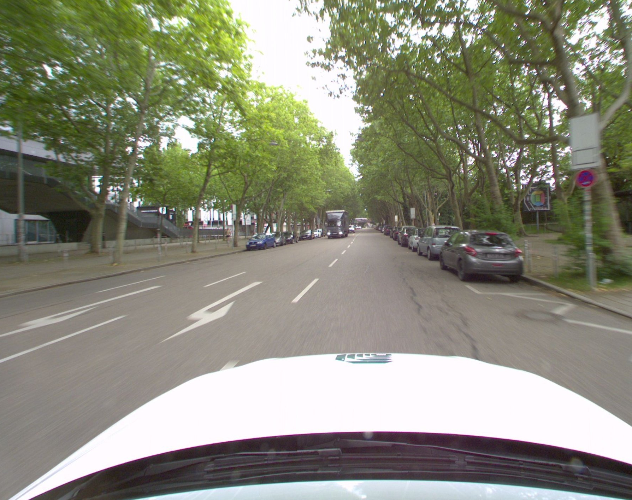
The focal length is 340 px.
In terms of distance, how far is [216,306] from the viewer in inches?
274

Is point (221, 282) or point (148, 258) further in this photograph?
point (148, 258)

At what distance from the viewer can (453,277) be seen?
10019 mm

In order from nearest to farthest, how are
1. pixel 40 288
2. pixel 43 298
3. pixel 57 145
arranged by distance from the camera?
pixel 43 298
pixel 40 288
pixel 57 145

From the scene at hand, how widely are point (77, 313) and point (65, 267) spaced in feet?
42.3

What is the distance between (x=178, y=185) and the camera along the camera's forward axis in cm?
3293

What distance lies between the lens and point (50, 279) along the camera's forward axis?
1394 centimetres

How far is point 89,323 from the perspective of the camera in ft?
21.6

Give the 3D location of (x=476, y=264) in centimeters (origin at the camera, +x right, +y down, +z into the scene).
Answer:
(441, 40, 893)

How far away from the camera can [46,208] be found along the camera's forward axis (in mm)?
33816

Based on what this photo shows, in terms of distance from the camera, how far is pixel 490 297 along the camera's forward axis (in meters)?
7.03

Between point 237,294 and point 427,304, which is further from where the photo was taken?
point 237,294

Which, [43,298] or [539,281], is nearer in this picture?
[539,281]

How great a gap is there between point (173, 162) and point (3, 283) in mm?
23066

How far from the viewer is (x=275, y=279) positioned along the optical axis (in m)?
10.3

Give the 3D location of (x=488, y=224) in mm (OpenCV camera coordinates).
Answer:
(7856, -1145, 14583)

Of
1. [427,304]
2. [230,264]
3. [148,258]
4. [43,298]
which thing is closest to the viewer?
[427,304]

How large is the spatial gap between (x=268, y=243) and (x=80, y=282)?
56.8 feet

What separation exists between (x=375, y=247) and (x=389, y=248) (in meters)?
1.38

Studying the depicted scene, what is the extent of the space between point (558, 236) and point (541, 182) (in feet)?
94.6

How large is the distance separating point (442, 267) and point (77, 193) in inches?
1048

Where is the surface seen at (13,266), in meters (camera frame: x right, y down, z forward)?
(-15.14, 0.71, 19.70)

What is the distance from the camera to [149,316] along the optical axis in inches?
260
